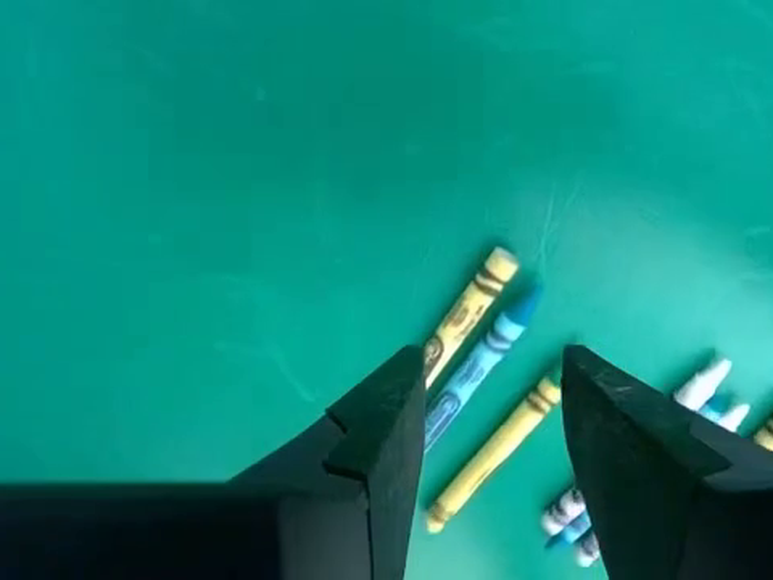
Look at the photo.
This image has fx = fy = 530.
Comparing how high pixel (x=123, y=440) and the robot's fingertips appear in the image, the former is lower.
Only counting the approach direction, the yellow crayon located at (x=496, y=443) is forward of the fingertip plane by 0.05 m.
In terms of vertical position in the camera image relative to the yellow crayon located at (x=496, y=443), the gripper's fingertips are further up.
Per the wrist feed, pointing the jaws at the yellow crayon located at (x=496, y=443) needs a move down.
